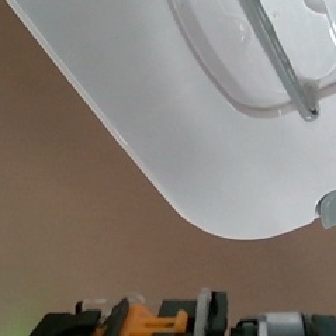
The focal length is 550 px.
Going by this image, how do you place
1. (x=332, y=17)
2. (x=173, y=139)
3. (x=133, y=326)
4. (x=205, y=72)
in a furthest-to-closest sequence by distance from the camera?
(x=173, y=139) > (x=205, y=72) > (x=332, y=17) > (x=133, y=326)

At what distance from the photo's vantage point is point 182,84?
0.310m

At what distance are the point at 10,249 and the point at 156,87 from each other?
0.389 meters

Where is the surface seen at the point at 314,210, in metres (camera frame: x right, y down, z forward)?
(0.102, 0.029, 0.373)

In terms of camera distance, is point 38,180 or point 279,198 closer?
point 279,198

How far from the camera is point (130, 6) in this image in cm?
28.0

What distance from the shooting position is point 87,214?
1.955 ft

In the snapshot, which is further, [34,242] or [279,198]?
[34,242]

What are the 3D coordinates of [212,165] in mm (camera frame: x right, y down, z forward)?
(29, -2, 348)

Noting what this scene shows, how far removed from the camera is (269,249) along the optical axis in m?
0.635

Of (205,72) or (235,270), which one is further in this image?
(235,270)

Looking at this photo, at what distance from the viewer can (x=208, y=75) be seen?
1.004ft

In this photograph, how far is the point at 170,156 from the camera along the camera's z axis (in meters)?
0.345

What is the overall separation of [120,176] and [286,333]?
43.2 centimetres

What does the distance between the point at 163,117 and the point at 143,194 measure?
0.258 m

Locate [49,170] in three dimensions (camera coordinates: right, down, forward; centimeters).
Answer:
(-11.6, 0.2, 55.6)

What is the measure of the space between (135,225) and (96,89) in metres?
0.313

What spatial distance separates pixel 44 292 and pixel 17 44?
341mm

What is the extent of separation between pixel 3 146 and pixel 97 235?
148 mm

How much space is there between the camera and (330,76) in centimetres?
30.4

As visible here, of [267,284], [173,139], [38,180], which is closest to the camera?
[173,139]

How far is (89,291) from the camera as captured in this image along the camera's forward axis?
686 millimetres

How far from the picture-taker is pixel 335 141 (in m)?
0.334
